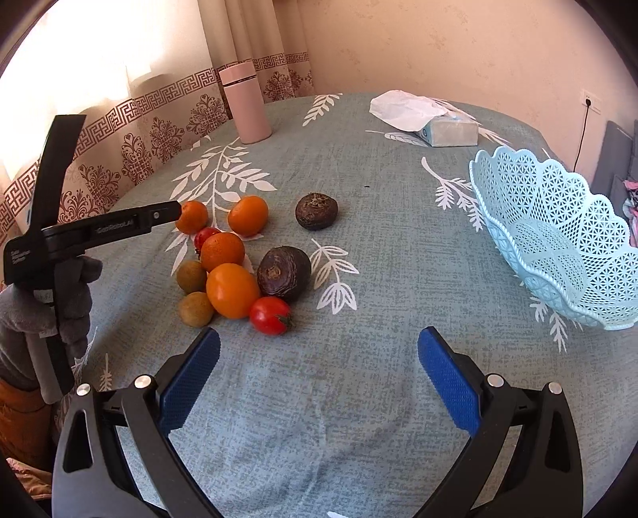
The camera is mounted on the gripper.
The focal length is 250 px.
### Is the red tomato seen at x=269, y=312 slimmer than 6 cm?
yes

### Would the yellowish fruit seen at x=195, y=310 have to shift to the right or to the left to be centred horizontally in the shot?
right

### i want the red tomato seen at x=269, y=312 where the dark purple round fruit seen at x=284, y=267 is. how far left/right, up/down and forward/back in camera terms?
right: 0.7 cm / up: 2.7 cm / forward: 1.9 cm

